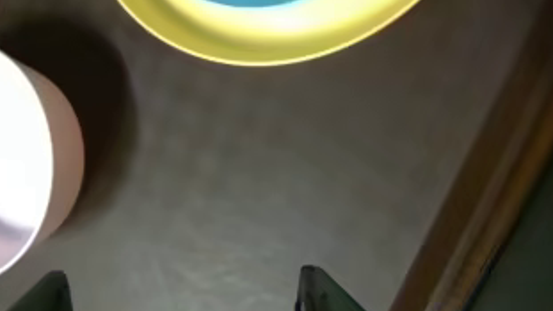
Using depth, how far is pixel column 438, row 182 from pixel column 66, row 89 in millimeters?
approx. 187 millimeters
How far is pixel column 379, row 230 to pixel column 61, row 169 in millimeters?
approx. 144 millimeters
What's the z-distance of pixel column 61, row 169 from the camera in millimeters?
approx. 259 millimeters
